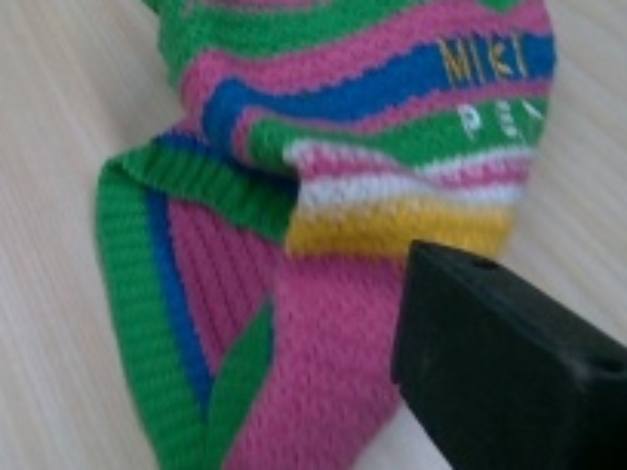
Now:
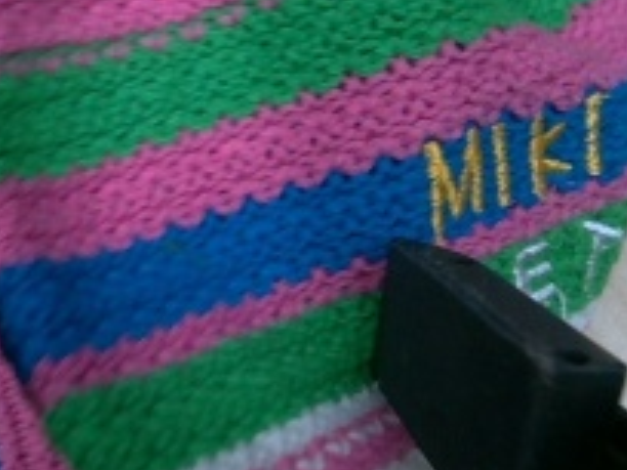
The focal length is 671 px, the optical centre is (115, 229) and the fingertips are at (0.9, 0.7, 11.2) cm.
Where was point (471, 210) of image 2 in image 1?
[466, 78]
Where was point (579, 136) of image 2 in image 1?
[512, 53]
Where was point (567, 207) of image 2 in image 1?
[513, 88]
